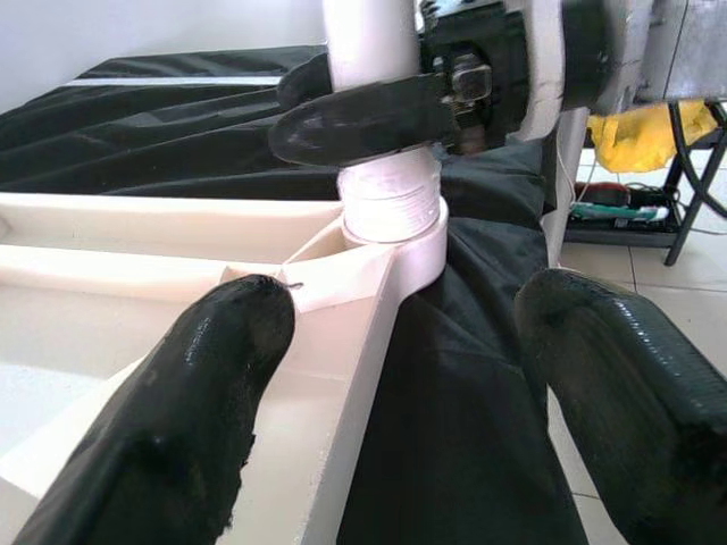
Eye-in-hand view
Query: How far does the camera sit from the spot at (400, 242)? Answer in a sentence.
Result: The camera depth at the spot at (400, 242) is 230mm.
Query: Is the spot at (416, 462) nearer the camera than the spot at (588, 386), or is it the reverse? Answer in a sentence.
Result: Of the spot at (416, 462) and the spot at (588, 386), the shallower in depth is the spot at (588, 386).
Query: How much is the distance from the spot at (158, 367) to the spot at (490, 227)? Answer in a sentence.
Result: Taking depth into account, the spot at (158, 367) and the spot at (490, 227) are 269mm apart.
